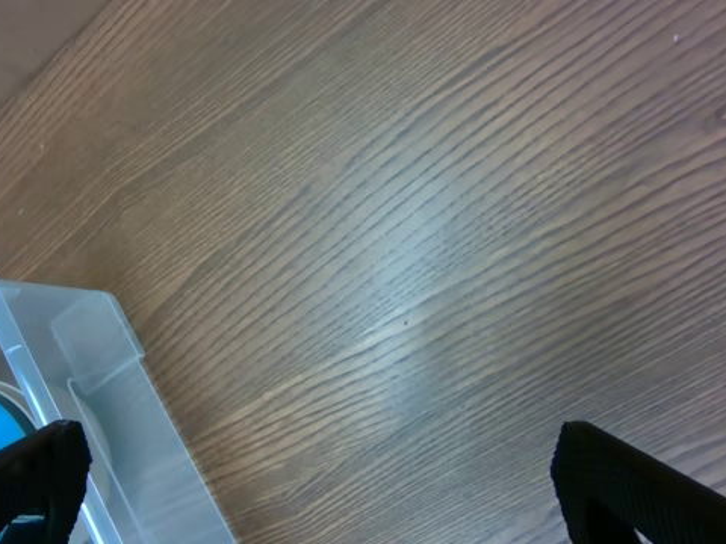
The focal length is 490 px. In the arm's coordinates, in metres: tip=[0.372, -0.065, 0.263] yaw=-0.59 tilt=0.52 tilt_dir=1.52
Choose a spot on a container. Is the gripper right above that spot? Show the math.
Container: at (67, 349)
Spot straight below the gripper: (420, 323)
Gap right in the picture ≈ -0.316 m
Gap up in the picture ≈ -0.036 m
Picture right, in the arm's axes = (cos(yaw), sin(yaw)) = (cos(-0.59), sin(-0.59)) = (0.831, -0.556)
Picture up, in the arm's axes = (-sin(yaw), cos(yaw)) = (0.556, 0.831)
Move = gap right * picture right + gap up * picture up = -0.316 * (0.831, -0.556) + (-0.036) * (0.556, 0.831) = (-0.283, 0.146) m
Goal = tip + move = (0.372, -0.065) + (-0.283, 0.146) = (0.089, 0.081) m
Length of the move = sqrt((-0.283)^2 + 0.146^2) = 0.318 m
Lined up (within 0.02 m)? 0.318 >= 0.02, so no
